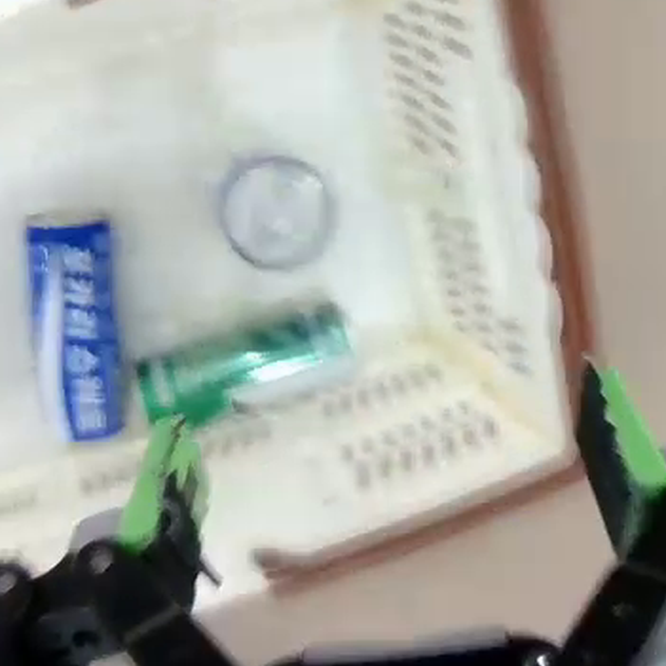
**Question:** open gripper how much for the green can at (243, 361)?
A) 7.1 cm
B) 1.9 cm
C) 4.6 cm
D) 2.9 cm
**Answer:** C

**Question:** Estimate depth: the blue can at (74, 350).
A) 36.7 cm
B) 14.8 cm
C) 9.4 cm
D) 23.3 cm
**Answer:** A

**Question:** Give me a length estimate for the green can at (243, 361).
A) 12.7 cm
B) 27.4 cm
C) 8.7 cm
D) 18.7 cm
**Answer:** A

